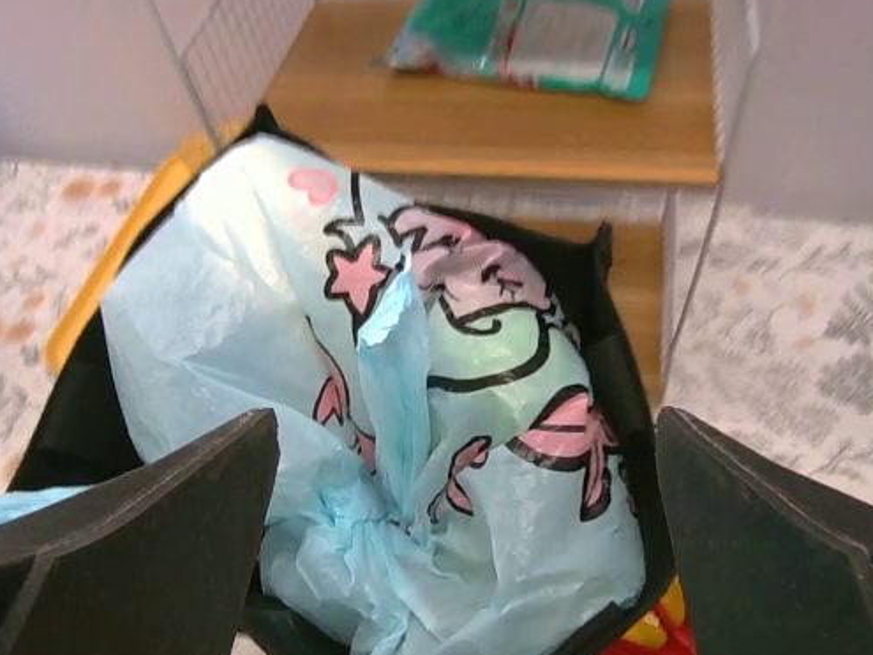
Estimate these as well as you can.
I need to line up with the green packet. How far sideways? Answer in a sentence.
That's 4.2 centimetres right.
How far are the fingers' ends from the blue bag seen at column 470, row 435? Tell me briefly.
Estimated at 10.6 centimetres.
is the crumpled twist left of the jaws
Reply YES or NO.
YES
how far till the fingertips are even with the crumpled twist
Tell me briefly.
Close to 6.5 centimetres.
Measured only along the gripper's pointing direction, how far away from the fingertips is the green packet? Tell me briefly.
About 34.3 centimetres.
